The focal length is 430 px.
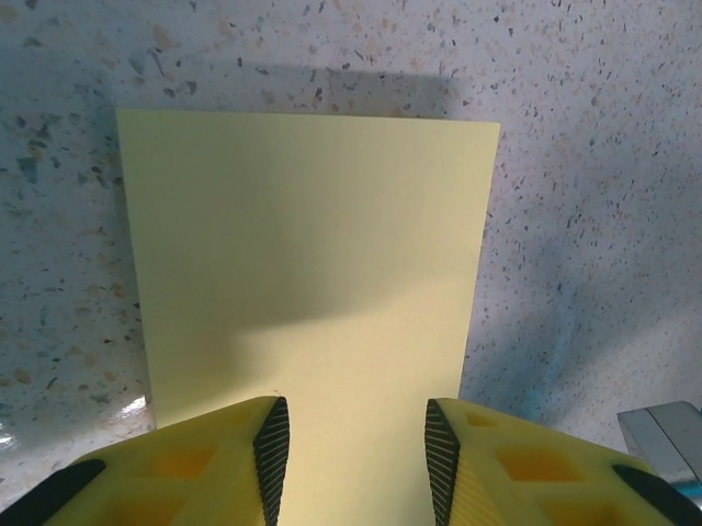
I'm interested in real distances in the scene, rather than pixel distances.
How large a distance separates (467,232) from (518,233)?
56 millimetres

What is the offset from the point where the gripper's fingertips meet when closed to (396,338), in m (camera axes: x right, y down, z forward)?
(0.012, -0.012, 0.034)

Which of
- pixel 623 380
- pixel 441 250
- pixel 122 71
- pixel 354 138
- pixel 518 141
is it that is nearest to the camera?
pixel 122 71

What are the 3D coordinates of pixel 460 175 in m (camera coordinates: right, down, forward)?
(0.031, -0.025, 0.121)

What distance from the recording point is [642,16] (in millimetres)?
187

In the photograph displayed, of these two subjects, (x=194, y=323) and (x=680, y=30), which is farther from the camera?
(x=680, y=30)

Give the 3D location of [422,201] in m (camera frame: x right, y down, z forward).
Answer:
(0.020, -0.017, 0.117)

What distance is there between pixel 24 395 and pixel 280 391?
0.183 ft

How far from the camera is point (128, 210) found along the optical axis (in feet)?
0.279

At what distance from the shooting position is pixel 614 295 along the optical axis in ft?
0.818

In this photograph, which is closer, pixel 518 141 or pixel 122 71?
pixel 122 71

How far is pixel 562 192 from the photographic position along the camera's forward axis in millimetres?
184

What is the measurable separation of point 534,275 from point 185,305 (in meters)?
0.150

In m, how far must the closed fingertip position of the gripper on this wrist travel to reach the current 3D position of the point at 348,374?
0.030

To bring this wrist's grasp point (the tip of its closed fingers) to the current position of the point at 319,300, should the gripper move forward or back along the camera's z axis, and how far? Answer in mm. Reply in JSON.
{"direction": "forward", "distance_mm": 18}

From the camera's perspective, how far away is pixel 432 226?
12.1 centimetres

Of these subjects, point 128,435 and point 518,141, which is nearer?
point 128,435

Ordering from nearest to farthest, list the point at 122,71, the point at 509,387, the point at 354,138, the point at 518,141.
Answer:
the point at 122,71 < the point at 354,138 < the point at 518,141 < the point at 509,387

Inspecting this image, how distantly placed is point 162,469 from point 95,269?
0.139 ft

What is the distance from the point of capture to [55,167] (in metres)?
0.077

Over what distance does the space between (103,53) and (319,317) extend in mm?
74

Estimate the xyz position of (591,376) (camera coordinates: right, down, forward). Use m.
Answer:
(0.148, 0.070, 0.259)

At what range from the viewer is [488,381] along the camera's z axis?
0.617 ft

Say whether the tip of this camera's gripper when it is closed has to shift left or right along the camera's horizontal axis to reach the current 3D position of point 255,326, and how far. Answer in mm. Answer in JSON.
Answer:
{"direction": "left", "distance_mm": 25}

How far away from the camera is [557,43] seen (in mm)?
156

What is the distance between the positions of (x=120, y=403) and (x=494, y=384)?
15.3 cm

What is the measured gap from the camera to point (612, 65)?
0.182m
